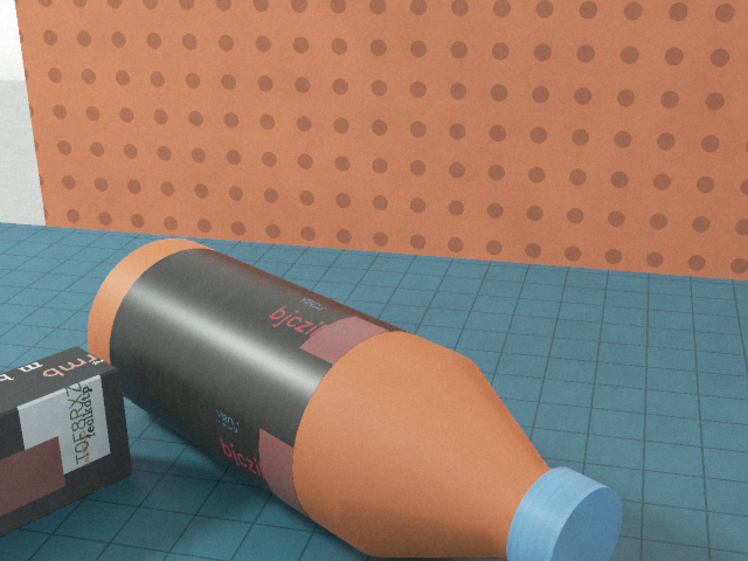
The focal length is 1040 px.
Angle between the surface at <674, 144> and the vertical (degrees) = 0
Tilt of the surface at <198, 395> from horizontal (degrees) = 79
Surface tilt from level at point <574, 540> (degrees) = 90
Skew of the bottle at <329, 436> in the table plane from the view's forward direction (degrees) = 43
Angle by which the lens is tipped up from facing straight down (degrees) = 68
